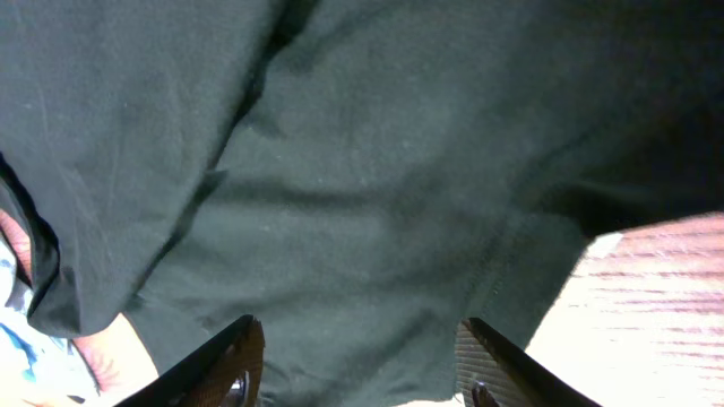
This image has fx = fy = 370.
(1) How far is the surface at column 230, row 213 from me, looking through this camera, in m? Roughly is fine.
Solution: Close to 0.21 meters.
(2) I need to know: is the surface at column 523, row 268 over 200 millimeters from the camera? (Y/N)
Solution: N
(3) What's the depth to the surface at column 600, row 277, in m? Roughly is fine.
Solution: The depth is 0.12 meters.
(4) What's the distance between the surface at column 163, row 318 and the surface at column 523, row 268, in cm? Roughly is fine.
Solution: Roughly 30 centimeters in a straight line.
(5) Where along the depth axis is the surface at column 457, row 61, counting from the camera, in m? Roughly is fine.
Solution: Roughly 0.11 meters from the viewpoint.
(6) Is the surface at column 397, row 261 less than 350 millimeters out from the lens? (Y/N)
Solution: Y
